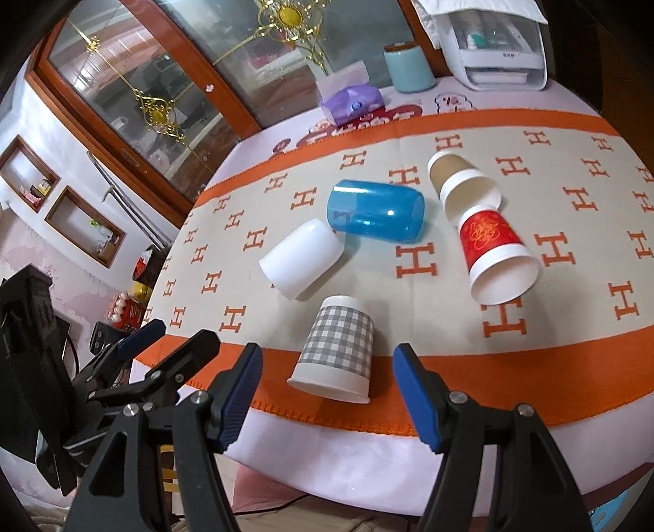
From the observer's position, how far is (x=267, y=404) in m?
0.257

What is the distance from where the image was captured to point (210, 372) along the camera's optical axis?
31.8 cm

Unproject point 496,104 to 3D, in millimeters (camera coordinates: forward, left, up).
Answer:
(329, -350, 368)

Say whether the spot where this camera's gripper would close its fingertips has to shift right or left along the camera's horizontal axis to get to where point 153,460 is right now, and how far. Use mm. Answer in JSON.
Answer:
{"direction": "left", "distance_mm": 62}

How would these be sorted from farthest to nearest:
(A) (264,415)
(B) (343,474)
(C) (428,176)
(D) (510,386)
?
(C) (428,176) → (A) (264,415) → (B) (343,474) → (D) (510,386)

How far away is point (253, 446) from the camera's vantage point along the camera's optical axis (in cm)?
23.8

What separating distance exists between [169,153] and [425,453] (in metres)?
1.514

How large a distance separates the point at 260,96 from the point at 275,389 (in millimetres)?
854

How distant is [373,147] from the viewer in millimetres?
401

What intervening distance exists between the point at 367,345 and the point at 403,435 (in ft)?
0.300

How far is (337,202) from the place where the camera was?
279 mm

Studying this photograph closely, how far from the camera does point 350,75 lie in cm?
41.9

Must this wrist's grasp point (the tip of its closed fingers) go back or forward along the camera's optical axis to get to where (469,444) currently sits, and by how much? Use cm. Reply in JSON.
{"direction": "back", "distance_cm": 7.6}

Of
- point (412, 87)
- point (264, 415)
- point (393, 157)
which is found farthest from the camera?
point (412, 87)

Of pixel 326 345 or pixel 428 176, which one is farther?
pixel 428 176

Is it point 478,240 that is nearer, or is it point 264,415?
point 478,240

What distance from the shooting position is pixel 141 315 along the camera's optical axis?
1179 millimetres

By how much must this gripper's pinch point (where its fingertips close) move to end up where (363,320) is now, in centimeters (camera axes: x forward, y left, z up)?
(8.4, -3.0, 0.3)

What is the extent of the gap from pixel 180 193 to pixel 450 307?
4.603 feet

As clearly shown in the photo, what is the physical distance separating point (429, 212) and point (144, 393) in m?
0.325

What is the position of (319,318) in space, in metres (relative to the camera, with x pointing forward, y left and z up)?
(0.221, 0.008, -0.033)

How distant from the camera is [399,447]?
0.595 ft

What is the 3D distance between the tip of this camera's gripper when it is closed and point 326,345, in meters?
0.067

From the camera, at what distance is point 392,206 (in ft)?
0.822

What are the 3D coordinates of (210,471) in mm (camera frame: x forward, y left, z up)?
(46, 31, -50)

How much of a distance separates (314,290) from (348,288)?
1.71 inches

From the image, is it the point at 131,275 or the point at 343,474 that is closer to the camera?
the point at 343,474
